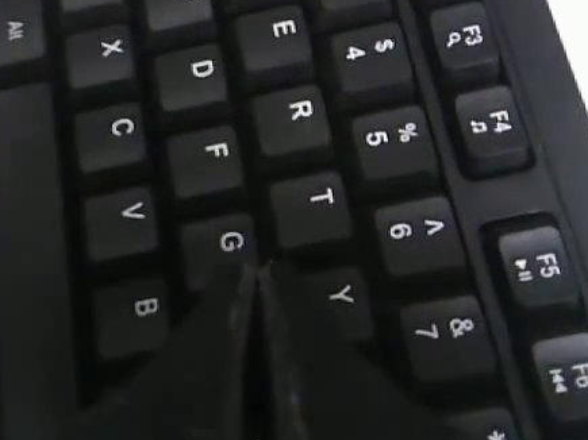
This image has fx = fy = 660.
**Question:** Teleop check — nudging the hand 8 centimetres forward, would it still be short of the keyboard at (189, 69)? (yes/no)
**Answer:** No

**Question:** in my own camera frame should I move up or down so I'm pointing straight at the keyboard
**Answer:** Up

